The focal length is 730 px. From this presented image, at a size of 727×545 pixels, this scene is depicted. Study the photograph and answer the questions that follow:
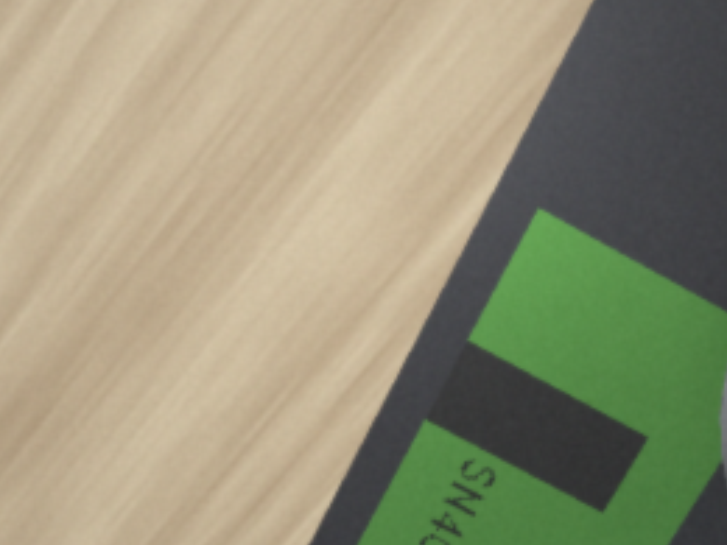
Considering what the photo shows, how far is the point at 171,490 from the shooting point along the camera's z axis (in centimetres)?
19.9

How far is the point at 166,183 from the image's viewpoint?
0.613ft

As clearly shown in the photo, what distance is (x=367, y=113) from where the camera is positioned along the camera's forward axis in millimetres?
170

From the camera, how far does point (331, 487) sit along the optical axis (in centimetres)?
18.6
